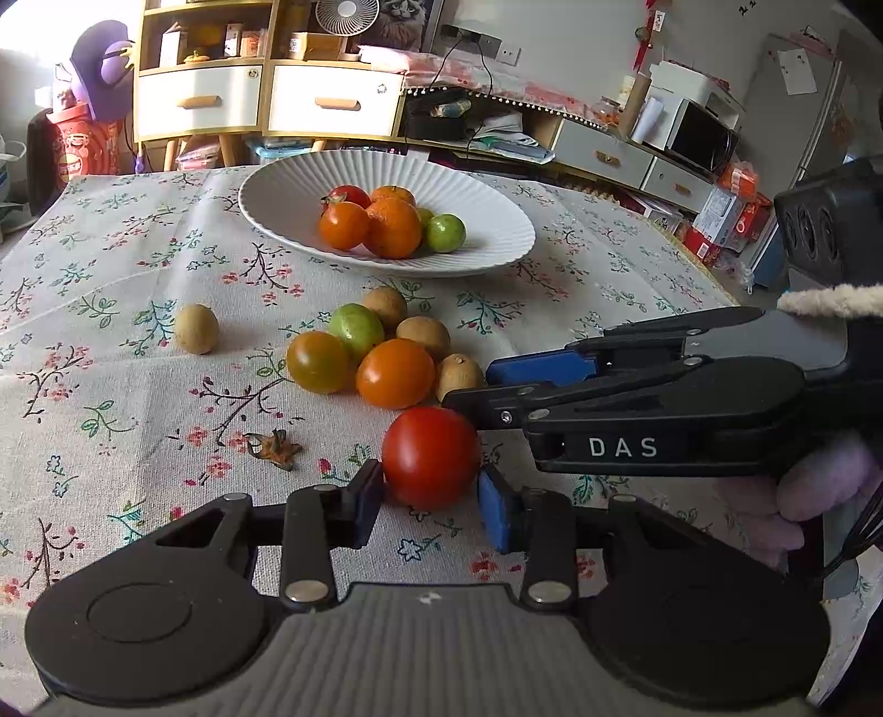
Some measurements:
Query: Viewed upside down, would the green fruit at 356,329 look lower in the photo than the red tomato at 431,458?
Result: yes
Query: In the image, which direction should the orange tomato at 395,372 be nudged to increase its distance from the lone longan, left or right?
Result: right
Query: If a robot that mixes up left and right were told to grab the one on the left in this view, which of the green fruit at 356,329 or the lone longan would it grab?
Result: the green fruit
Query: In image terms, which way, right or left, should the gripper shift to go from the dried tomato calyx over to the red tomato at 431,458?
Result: right
